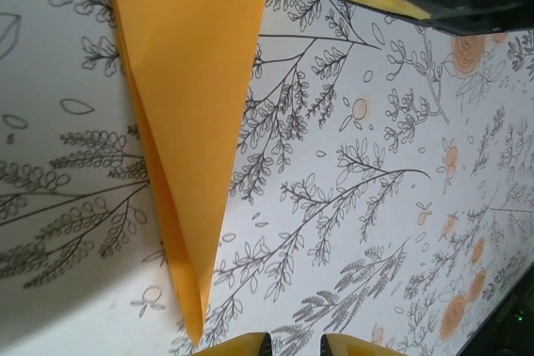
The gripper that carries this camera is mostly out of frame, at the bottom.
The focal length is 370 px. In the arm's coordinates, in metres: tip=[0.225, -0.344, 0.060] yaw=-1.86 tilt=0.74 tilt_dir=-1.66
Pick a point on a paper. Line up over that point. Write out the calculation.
Paper: pixel (197, 130)
Going straight down, the gripper lands at: (213, 290)
Gap right in the image ~ 0.000 m
Gap up in the image ~ 0.052 m
Image right, in the arm's axes = (cos(yaw), sin(yaw)) = (cos(-1.86), sin(-1.86)) = (-0.285, -0.958)
Image up, in the arm's axes = (-sin(yaw), cos(yaw)) = (0.958, -0.285)
Move = gap right * image right + gap up * image up = 0.000 * (-0.285, -0.958) + 0.052 * (0.958, -0.285) = (0.050, -0.015) m
Goal = tip + move = (0.225, -0.344) + (0.050, -0.015) = (0.275, -0.359) m
Distance to move = sqrt(0.050**2 + (-0.015)**2) = 0.052 m
Lined up before moving (within 0.02 m)? 0.052 >= 0.02, so no
